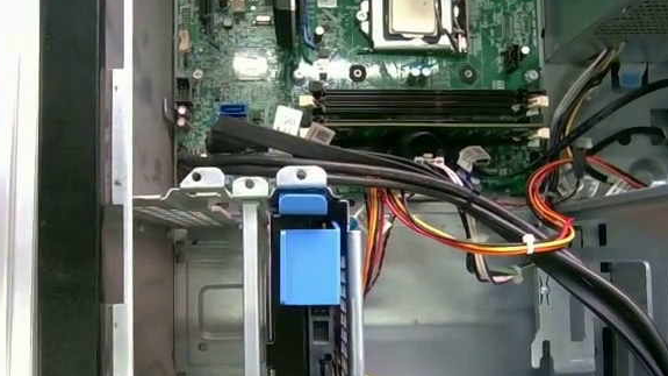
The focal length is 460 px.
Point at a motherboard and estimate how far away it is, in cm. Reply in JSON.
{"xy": [402, 57], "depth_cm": 30.5}
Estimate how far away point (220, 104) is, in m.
0.299
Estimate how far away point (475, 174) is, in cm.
29.7
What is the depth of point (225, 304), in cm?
30.9
